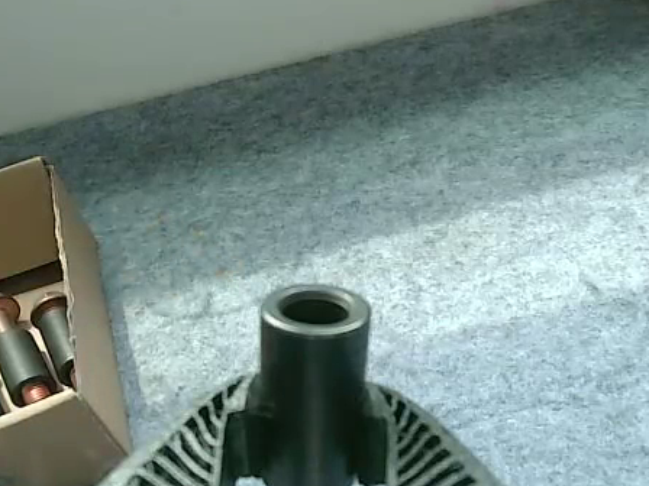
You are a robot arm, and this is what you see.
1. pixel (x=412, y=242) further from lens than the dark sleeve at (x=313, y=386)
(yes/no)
yes
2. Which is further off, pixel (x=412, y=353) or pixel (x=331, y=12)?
pixel (x=331, y=12)
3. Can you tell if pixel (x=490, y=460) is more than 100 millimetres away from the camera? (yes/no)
yes
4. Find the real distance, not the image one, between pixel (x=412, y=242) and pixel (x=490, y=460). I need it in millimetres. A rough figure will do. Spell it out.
one hundred seventeen millimetres
